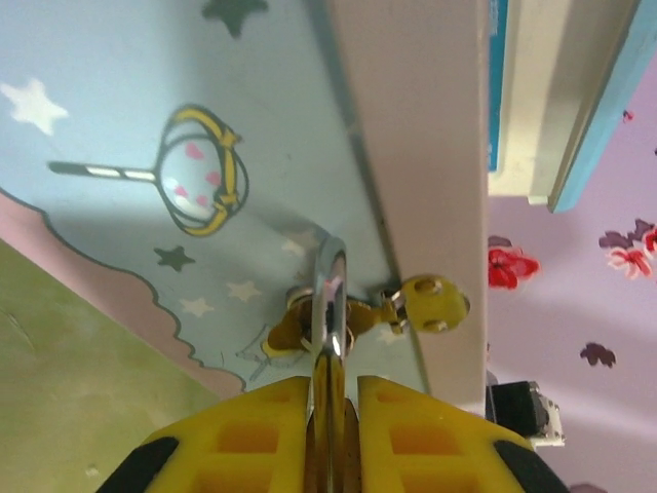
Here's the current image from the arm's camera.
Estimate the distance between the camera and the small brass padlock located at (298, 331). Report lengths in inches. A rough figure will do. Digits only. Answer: 3
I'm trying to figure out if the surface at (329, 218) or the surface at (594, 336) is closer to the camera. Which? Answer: surface at (329, 218)
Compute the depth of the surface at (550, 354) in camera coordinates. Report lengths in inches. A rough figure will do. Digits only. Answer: 23
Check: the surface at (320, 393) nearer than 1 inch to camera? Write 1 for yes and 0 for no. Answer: 0
